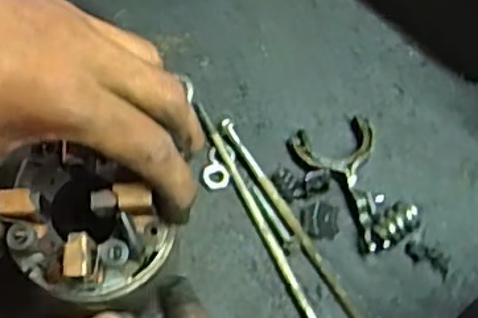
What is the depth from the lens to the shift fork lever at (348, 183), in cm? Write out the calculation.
Opposite edges: (292, 134), (378, 249)
True size across the line of sight ≈ 8.5 cm
Apparent size = √((378 - 292)² + (249 - 134)²) = 144 px
Focal length ≈ 740 px
Depth = focal length × true size / apparent size = 740 × 8.5 / 144 = 43.7 cm
